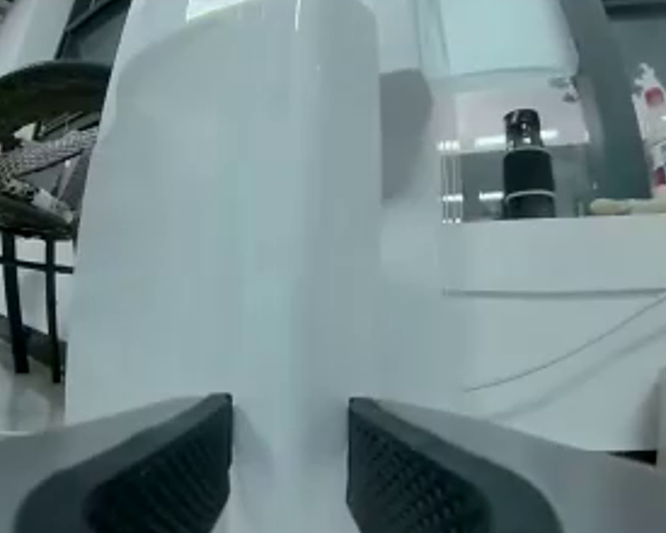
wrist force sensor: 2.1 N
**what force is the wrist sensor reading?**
the wrist force sensor reads 2.1 N.

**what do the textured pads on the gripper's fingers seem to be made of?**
black rubber or plastic

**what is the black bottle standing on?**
a white ledge

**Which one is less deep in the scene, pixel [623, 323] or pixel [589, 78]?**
pixel [623, 323]

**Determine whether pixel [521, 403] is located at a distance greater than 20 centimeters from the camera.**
yes

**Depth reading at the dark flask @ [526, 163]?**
about 59.4 centimeters

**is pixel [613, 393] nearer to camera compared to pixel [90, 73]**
yes

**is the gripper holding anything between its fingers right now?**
it doesn't look like it's gripping anything, as the fingers are open with a big white surface in front of them.

